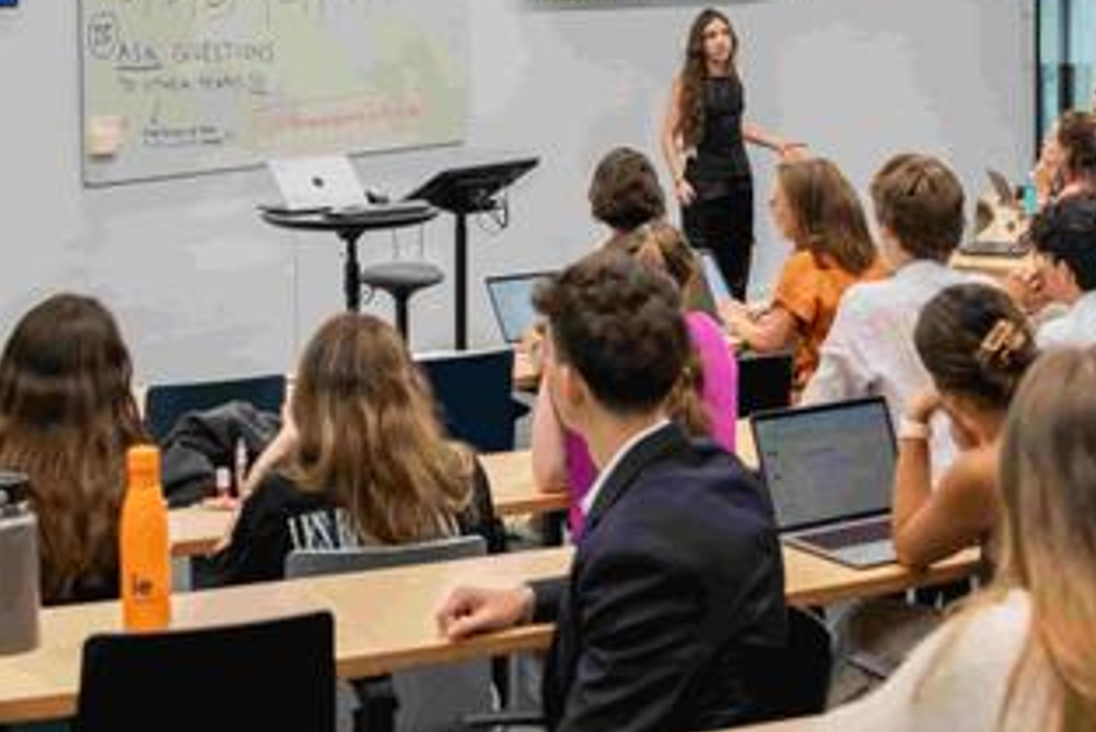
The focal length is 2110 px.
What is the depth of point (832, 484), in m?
4.145
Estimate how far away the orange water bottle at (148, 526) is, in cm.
331.7
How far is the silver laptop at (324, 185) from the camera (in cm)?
739.1
